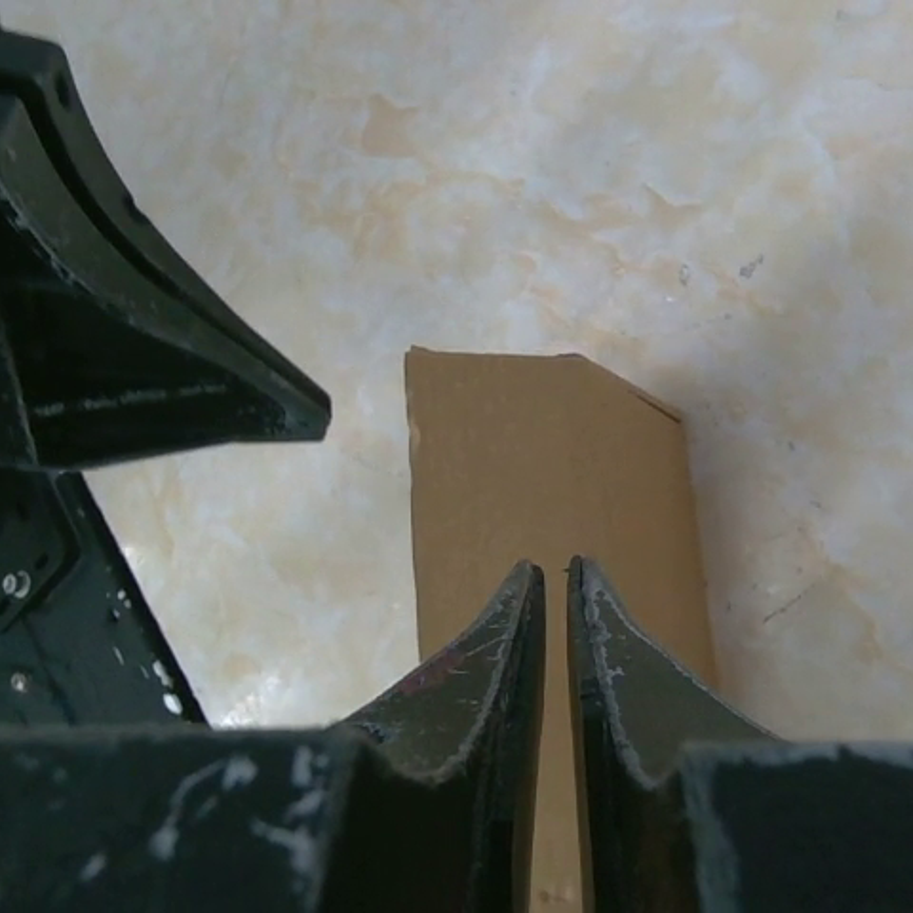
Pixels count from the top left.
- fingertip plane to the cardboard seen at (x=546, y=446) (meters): 0.064
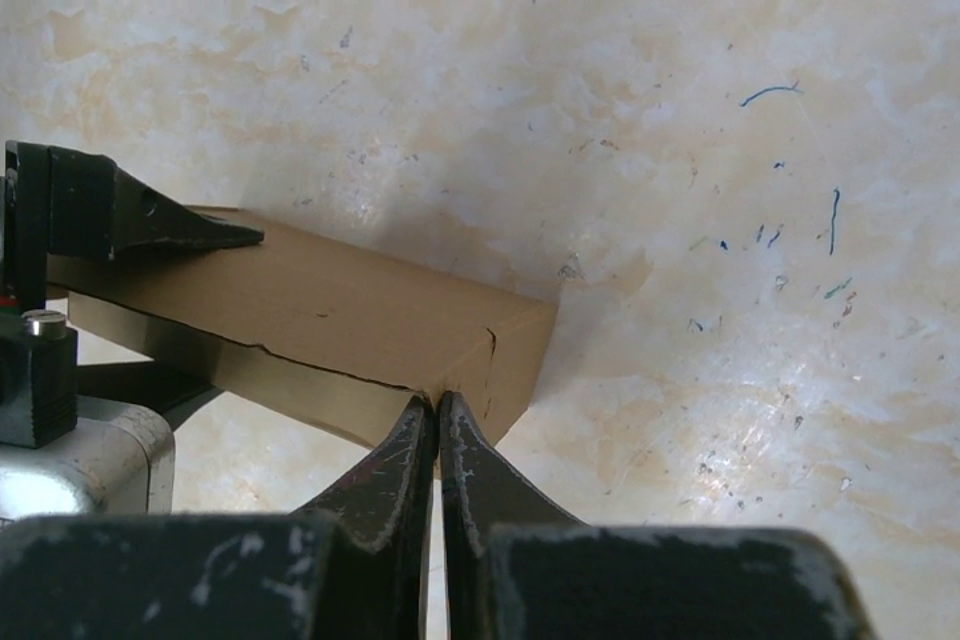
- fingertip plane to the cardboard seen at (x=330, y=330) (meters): 0.028
